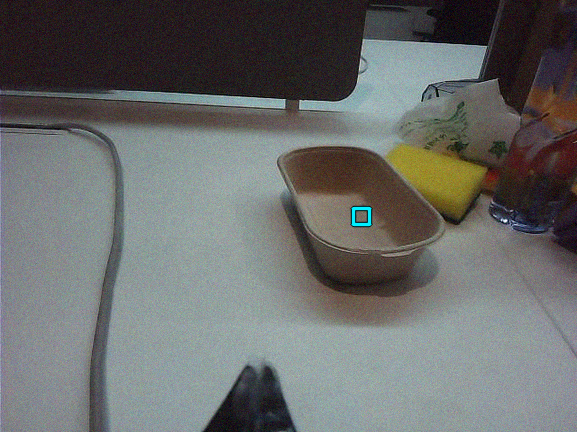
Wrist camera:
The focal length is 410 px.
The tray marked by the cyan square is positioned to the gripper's right.
